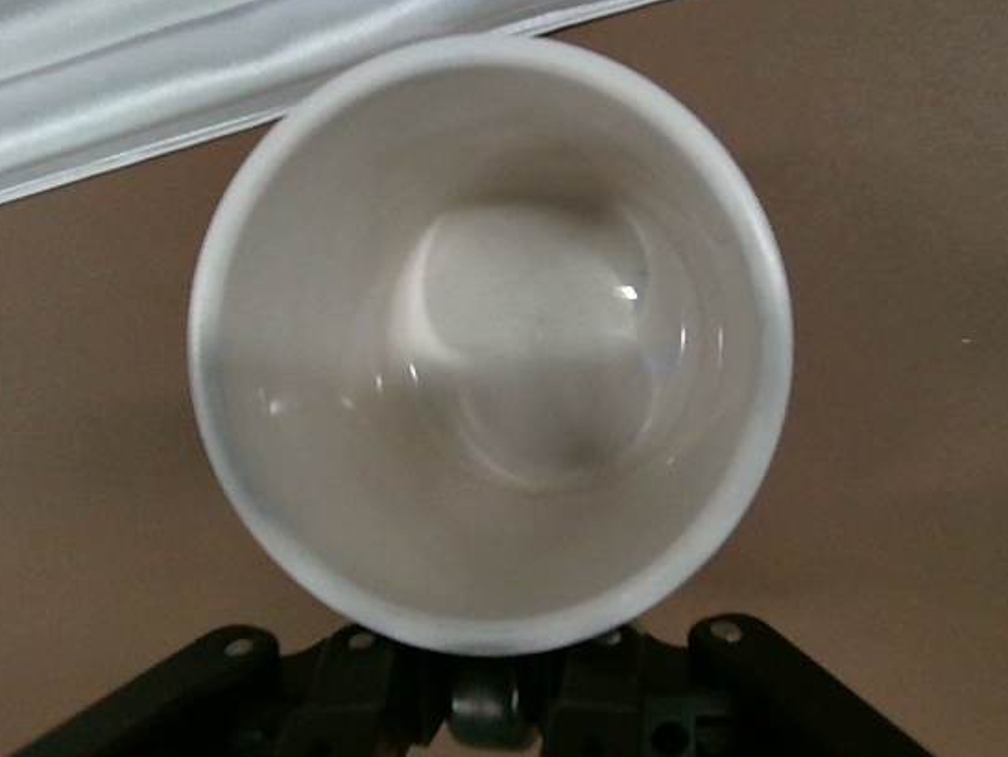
(1) i wonder if the cup near [490, 314] is wider than 5 centimeters
Answer yes or no.
Solution: Yes
(2) Distance, the cloth near [133, 17] to the cup near [490, 314], in cm?
Solution: Just about 15.3 centimeters.
